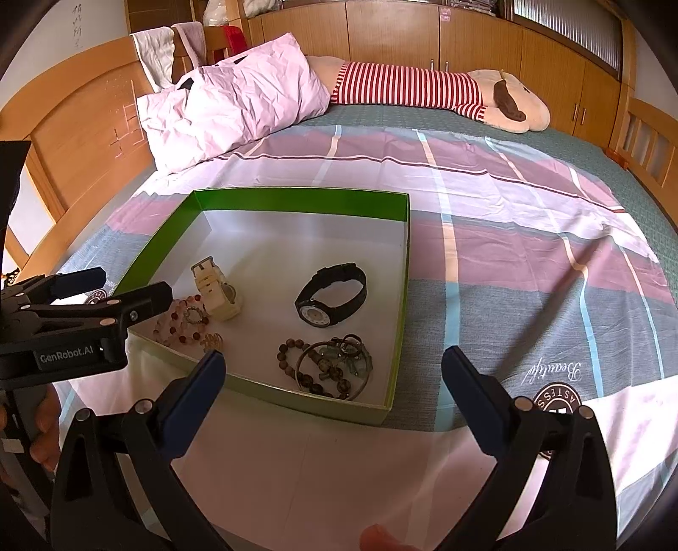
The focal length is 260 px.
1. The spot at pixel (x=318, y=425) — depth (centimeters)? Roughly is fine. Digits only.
18
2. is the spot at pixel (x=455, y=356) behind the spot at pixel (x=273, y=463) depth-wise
No
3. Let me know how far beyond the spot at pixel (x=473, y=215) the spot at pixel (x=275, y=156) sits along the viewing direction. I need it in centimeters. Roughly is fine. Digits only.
18
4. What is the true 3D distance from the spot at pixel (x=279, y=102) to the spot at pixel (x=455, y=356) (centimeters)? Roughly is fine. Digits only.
71
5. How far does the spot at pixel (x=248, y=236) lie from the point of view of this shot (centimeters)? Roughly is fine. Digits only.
33
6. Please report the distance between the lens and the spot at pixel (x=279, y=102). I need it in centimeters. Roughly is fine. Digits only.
57
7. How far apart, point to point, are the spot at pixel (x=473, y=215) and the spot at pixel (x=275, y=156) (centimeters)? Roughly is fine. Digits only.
40
